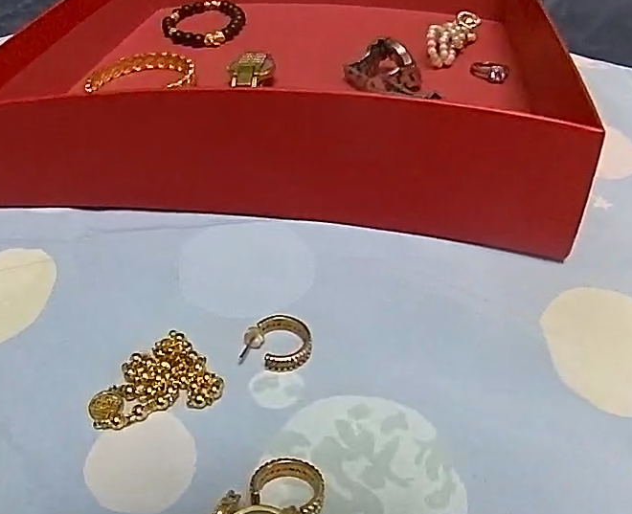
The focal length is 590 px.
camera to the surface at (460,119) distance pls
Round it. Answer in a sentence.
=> From the viewpoint of this photo, the surface at (460,119) is 16 centimetres away.
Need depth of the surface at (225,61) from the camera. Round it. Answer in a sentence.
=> Seen from the camera, the surface at (225,61) lies at a depth of 31 centimetres.
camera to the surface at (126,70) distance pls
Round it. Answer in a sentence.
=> The picture puts the surface at (126,70) at a depth of 30 centimetres.
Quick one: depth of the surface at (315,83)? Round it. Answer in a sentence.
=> In camera coordinates, the surface at (315,83) has a depth of 28 centimetres.
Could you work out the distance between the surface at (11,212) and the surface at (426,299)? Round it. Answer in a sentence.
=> Measured in 3D, the distance from the surface at (11,212) to the surface at (426,299) is 16 centimetres.
